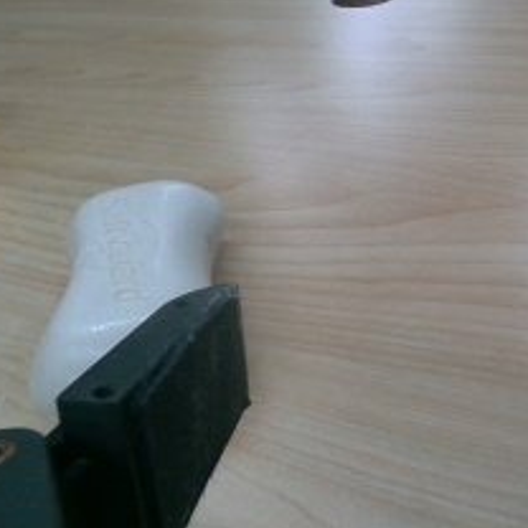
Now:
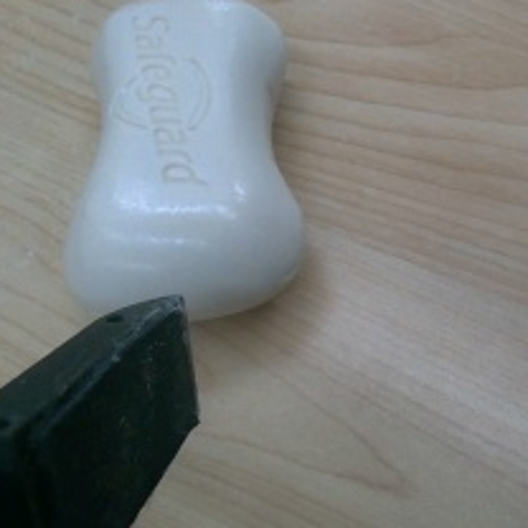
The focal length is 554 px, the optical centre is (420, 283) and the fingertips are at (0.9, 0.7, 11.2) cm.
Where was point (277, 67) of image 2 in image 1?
[216, 224]
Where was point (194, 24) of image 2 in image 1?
[148, 199]
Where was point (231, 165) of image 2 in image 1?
[171, 285]
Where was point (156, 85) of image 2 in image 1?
[114, 240]
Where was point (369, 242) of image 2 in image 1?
[297, 346]
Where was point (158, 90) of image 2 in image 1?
[116, 244]
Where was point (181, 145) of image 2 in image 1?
[132, 277]
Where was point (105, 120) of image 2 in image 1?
[73, 270]
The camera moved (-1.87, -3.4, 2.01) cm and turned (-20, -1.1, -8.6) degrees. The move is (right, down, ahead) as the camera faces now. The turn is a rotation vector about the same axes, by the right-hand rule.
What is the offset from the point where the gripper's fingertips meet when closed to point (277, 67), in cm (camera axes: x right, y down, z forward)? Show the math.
Same point in image 1: (216, 224)
Lens distortion: small
With the camera's turn undone = (216, 224) rotated by (20, 1.1, 8.6) degrees = (233, -20)
Shift in y = -20 − 67 = -87 px
Pixels from centre = -20 − 283 = -303 px
Depth = (focal length × move down − pixels from centre × move ahead) ÷ shift = (554 × (-3.4) − (-303) × 2.01) ÷ (-87) = (-1883.6 − (-609.03)) ÷ (-87) = -1274.57 ÷ (-87) = 14.7 cm
Right of the camera = (x − centre x) × depth ÷ focal length = (277 − 420) × 14.7 ÷ 554 = -3.8 cm
Down from the camera = (y − centre y) × depth ÷ focal length = (67 − 283) × 14.7 ÷ 554 = -5.7 cm
Offset = (right, down, depth) − fingertips = (-3.8, -5.7, 14.7) − (0.9, 0.7, 11.2) = (-4.7, -6.4, 3.5) cm
Would closing now pinch that exact spot? no
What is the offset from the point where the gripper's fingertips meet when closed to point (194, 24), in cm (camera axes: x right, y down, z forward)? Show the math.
Same point in image 1: (148, 199)
Lens distortion: small
With the camera's turn undone = (148, 199) rotated by (20, 1.1, 8.6) degrees = (157, -64)
Shift in y = -64 − 24 = -88 px
Pixels from centre = -64 − 283 = -347 px
Depth = (focal length × move down − pixels from centre × move ahead) ÷ shift = (554 × (-3.4) − (-347) × 2.01) ÷ (-88) = (-1883.6 − (-697.47)) ÷ (-88) = -1186.13 ÷ (-88) = 13.5 cm
Right of the camera = (x − centre x) × depth ÷ focal length = (194 − 420) × 13.5 ÷ 554 = -5.5 cm
Down from the camera = (y − centre y) × depth ÷ focal length = (24 − 283) × 13.5 ÷ 554 = -6.3 cm
Offset = (right, down, depth) − fingertips = (-5.5, -6.3, 13.5) − (0.9, 0.7, 11.2) = (-6.4, -7.0, 2.3) cm
Would closing now pinch that exact spot? no
